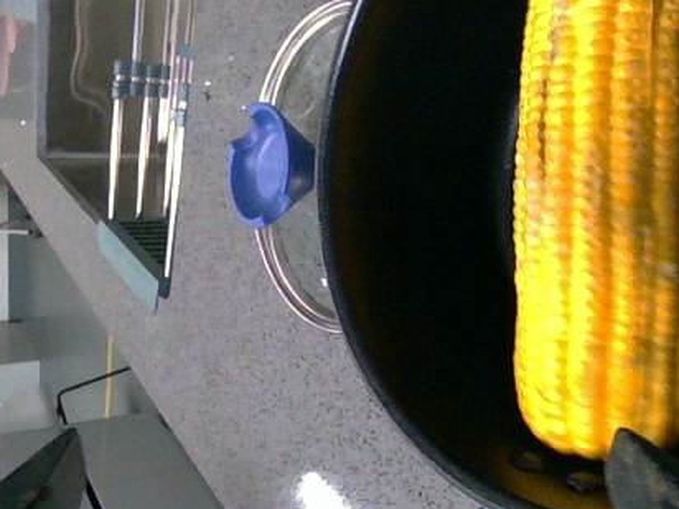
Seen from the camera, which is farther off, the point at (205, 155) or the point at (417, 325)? the point at (205, 155)
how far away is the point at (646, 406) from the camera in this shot about 17.1 centimetres
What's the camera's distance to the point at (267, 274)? about 42.1 centimetres
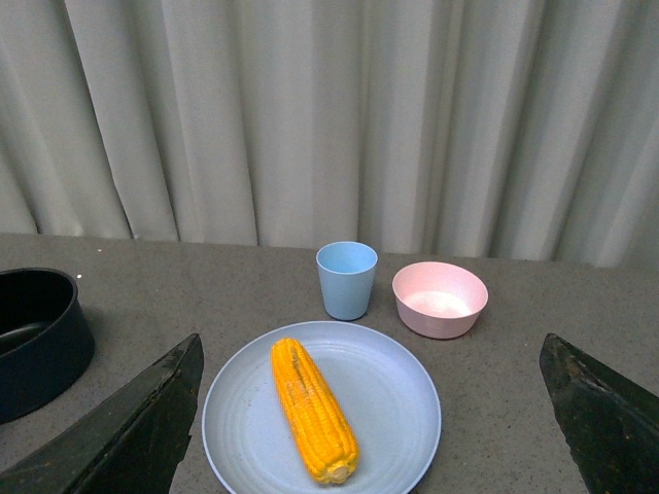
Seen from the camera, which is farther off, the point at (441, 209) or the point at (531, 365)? the point at (441, 209)
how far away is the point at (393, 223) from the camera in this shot about 67.1 centimetres
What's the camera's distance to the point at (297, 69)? about 54.8 centimetres
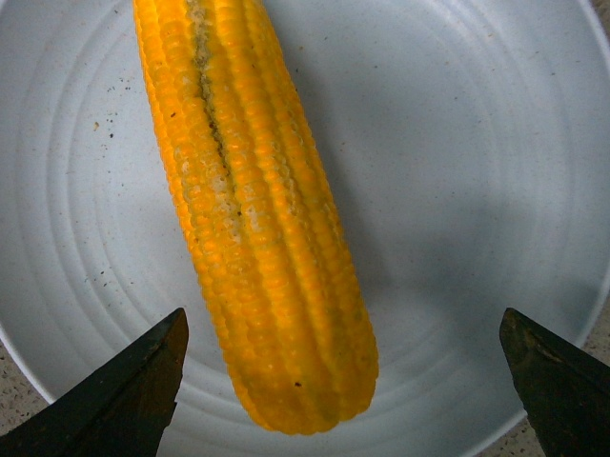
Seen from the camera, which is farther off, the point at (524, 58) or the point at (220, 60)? the point at (524, 58)
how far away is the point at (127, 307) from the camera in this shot about 14.6 centimetres
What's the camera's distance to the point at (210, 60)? about 10.1 centimetres
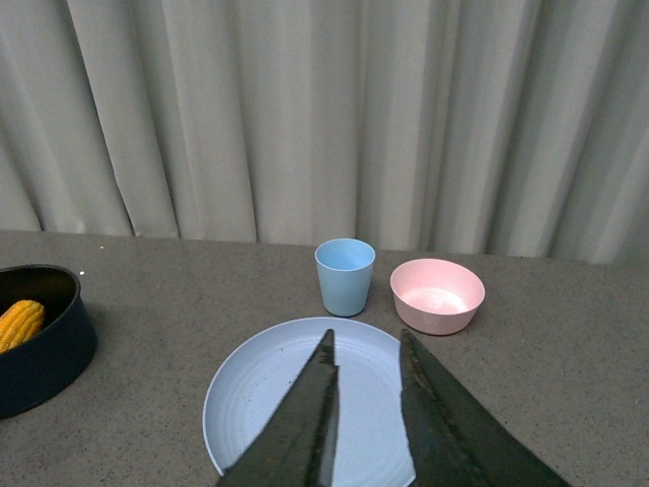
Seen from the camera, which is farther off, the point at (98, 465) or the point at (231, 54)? the point at (231, 54)
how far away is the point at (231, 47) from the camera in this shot about 54.9 centimetres
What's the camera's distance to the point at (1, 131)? about 66.6 centimetres
